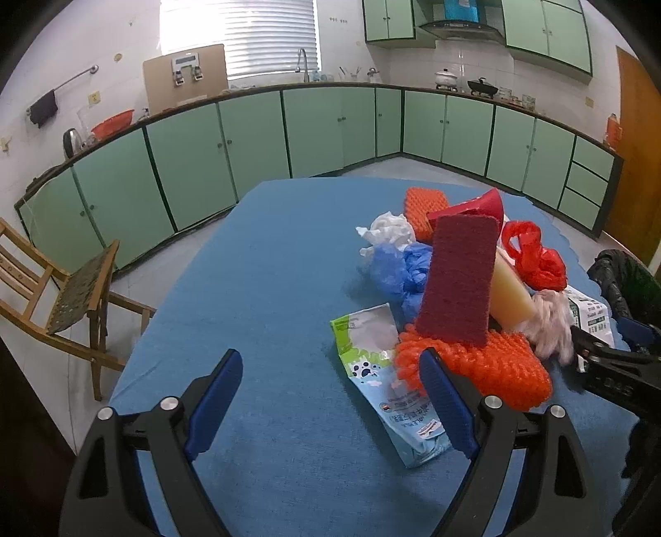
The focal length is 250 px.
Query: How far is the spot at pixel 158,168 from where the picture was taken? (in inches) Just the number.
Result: 40.0
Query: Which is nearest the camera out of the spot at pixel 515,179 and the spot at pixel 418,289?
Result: spot at pixel 418,289
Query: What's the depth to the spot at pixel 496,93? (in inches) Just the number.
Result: 53.8
